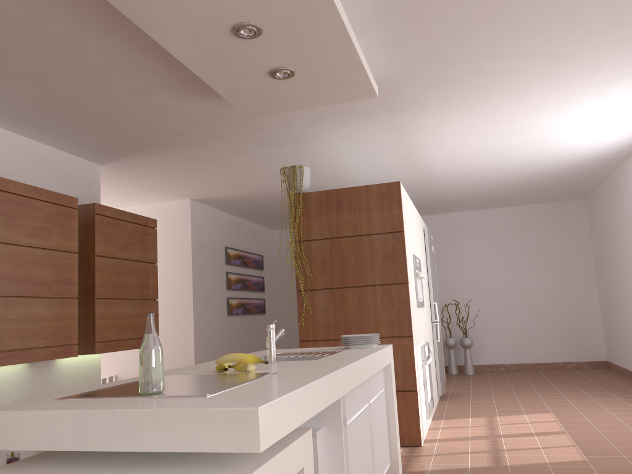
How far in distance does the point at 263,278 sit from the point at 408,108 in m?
5.20

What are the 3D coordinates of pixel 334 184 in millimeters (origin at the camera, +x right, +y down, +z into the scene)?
(213, -616, 6389)

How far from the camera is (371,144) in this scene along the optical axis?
4.96 metres

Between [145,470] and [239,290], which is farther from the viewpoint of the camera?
[239,290]

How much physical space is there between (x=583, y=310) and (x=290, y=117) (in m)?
6.05

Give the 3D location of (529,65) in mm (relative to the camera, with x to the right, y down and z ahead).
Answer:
(1365, -1097, 3505)

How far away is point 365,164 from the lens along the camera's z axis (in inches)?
221

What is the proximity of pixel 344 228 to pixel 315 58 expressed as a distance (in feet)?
5.60

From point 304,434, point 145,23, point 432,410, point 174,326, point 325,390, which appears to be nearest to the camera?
point 304,434

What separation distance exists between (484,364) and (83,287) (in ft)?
20.3

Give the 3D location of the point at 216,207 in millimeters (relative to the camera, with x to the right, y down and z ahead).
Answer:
(-1317, -398, 7277)

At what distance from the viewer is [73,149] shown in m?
4.61

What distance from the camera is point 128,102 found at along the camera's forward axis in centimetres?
371

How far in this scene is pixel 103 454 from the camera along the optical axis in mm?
1548

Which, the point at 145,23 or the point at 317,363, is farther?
the point at 145,23

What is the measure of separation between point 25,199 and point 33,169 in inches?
27.3

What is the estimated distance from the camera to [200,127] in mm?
4264

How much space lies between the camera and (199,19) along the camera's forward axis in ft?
8.16

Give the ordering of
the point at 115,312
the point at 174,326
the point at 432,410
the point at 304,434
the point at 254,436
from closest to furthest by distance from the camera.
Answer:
the point at 254,436, the point at 304,434, the point at 115,312, the point at 432,410, the point at 174,326

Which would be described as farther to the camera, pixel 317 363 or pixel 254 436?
pixel 317 363

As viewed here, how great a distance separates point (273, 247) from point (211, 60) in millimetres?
6639

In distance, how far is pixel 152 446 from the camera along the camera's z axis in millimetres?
1309

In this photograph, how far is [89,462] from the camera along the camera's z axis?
57.6 inches
